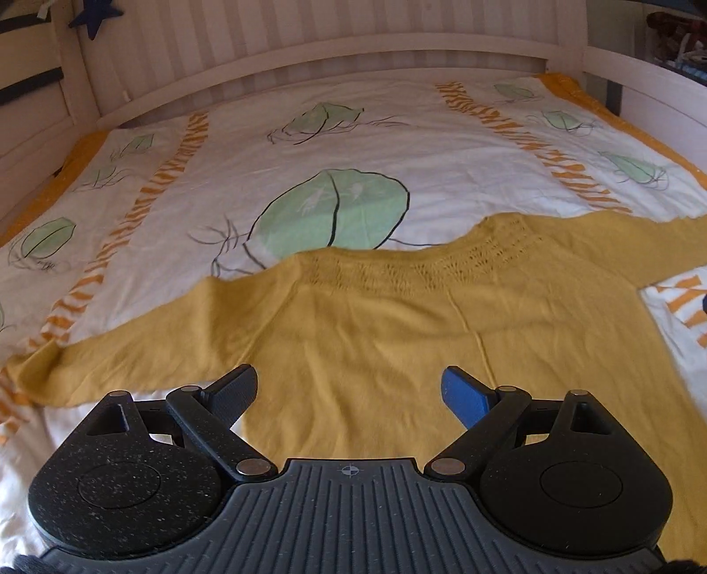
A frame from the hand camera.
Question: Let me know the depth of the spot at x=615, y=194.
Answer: approximately 0.391 m

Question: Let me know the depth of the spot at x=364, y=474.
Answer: approximately 0.060 m

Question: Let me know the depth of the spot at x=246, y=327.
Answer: approximately 0.309 m

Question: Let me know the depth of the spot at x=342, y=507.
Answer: approximately 0.050 m

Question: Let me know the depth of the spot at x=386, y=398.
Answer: approximately 0.236 m

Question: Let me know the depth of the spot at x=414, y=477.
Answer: approximately 0.058 m

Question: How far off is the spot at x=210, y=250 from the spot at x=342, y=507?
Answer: approximately 0.435 m

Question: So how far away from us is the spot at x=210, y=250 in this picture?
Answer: approximately 0.427 m

